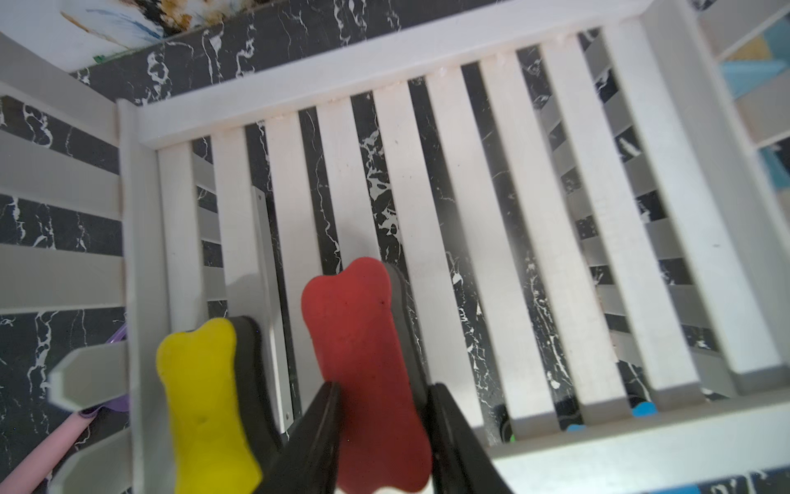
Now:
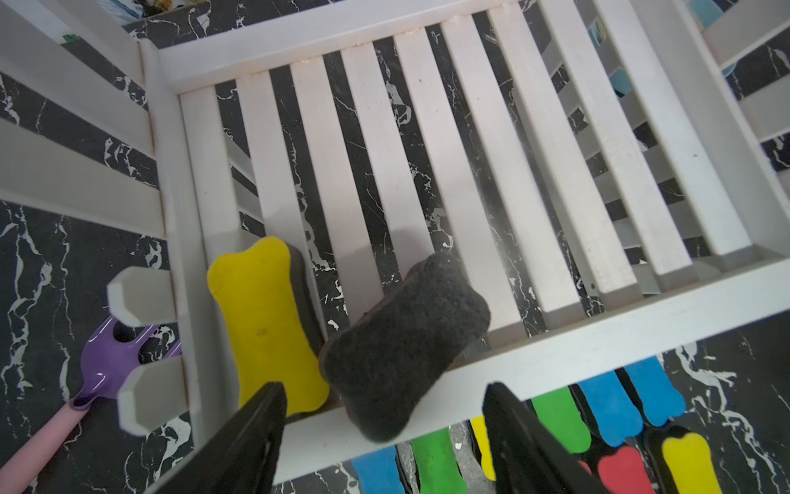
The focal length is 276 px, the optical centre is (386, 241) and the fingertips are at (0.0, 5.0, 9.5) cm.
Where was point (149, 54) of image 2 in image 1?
[125, 116]
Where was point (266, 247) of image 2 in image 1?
[214, 330]
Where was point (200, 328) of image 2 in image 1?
[149, 406]
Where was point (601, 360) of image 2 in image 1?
[572, 491]
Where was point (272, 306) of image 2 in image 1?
[213, 394]
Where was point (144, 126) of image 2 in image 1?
[113, 193]
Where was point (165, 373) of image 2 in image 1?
[107, 454]
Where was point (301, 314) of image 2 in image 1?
[243, 403]
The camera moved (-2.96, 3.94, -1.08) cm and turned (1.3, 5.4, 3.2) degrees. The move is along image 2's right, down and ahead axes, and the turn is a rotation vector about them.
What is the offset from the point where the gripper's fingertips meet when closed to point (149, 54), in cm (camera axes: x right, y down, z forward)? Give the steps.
In image 1: (125, 116)
Lens distortion: small
Corrected for the turn = (125, 116) rotated by (-1.3, -5.4, -3.2) degrees = (66, 128)
Shift in x = 66 − 149 = -83 px
Pixels from centre = 66 − 386 = -320 px
Depth = (focal length × move right − pixels from centre × move ahead) / shift = (276 × (-2.96) − (-320) × (-1.08)) / (-83) = (-816.96 − 345.6) / (-83) = -1162.56 / (-83) = 14.0 cm
Right of the camera ≈ -12.1 cm
Down from the camera ≈ -8.9 cm
Offset = (right, down, depth) − fingertips = (-12.1, -8.9, 14.0) − (0.0, 5.0, 9.5) = (-12.1, -13.9, 4.5) cm
Would closing now pinch that exact spot? no
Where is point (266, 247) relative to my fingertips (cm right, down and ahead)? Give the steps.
In image 1: (214, 330)
Lens distortion: small
Corrected for the turn = (214, 330) rotated by (-1.3, -5.4, -3.2) degrees = (180, 354)
Shift in y = 354 − 247 = 107 px
Pixels from centre = 354 − 241 = 113 px
Depth = (focal length × move down − pixels from centre × move ahead) / shift = (276 × 3.94 − 113 × (-1.08)) / 107 = (1087.44 − (-122.04)) / 107 = 1209.48 / 107 = 11.3 cm
Right of the camera = (x − centre x) × depth / focal length = (266 − 386) × 11.3 / 276 = -4.9 cm
Down from the camera = (y − centre y) × depth / focal length = (247 − 241) × 11.3 / 276 = 0.2 cm
Offset = (right, down, depth) − fingertips = (-4.9, 0.2, 11.3) − (0.0, 5.0, 9.5) = (-4.9, -4.8, 1.8) cm
Would closing now pinch that exact spot? no
